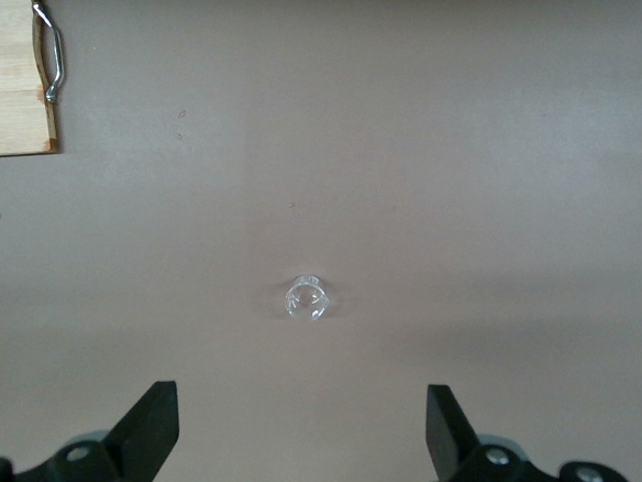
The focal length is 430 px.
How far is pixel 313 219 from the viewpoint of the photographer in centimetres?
55.5

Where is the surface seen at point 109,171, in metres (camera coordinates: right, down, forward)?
(-0.272, -0.090, 0.551)

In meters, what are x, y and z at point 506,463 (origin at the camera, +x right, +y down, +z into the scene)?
(0.044, 0.053, 0.100)

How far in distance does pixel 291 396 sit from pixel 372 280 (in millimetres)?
196

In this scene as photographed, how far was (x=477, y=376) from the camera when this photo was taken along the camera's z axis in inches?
22.76

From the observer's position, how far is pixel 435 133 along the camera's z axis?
0.540 m

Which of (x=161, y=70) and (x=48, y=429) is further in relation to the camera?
(x=48, y=429)

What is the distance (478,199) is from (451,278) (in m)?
0.110

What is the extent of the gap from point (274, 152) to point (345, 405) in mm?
355

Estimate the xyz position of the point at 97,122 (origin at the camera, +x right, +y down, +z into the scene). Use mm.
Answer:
(-284, -150, 544)

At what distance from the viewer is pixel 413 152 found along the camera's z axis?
1.781 feet

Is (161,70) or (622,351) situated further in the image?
(622,351)

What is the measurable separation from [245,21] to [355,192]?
0.252 metres

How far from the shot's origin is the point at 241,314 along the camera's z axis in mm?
572

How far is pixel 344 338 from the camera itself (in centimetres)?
57.4

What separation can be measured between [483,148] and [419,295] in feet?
0.686

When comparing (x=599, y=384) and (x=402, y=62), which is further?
(x=599, y=384)

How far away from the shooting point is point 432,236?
0.556 m

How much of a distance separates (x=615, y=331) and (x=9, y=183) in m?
0.830

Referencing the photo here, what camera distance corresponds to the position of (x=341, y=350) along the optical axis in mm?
576

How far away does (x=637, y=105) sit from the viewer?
53.1cm
